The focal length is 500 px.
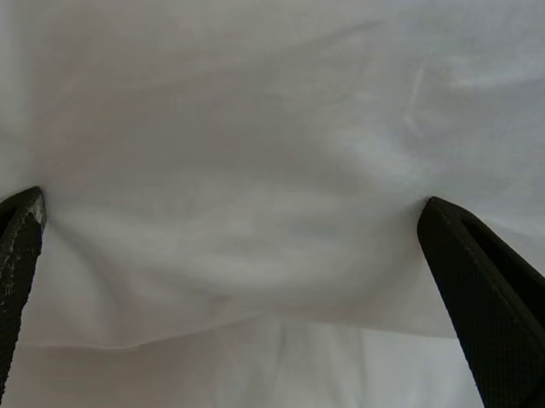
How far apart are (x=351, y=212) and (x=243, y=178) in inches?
1.12

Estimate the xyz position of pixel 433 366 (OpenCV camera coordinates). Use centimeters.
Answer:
(5.7, 5.9, 19.0)

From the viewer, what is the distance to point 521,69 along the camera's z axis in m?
0.112

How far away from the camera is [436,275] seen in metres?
0.122

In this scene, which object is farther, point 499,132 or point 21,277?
point 499,132

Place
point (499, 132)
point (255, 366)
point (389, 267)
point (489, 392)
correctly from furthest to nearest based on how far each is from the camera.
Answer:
1. point (255, 366)
2. point (389, 267)
3. point (499, 132)
4. point (489, 392)

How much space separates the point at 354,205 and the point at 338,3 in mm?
47

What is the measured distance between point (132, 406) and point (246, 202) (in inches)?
3.07

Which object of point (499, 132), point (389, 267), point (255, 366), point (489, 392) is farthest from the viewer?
point (255, 366)

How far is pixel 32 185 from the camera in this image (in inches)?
4.46

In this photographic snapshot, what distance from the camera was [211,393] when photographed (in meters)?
0.159

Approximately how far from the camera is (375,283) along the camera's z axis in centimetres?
14.3

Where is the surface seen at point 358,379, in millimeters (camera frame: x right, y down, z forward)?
(29, 61, 179)

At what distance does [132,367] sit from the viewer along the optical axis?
0.154 metres

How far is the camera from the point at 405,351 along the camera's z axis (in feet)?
0.623

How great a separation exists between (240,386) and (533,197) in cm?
10.0

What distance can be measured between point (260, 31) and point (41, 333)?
0.105m

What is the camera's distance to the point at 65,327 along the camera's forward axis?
0.452 ft

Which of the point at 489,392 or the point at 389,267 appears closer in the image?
the point at 489,392

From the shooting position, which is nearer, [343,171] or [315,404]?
[343,171]

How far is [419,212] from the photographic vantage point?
0.132m

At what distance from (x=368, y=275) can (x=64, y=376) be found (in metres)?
0.097

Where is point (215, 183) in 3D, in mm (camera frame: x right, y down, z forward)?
(-14, -5, 120)
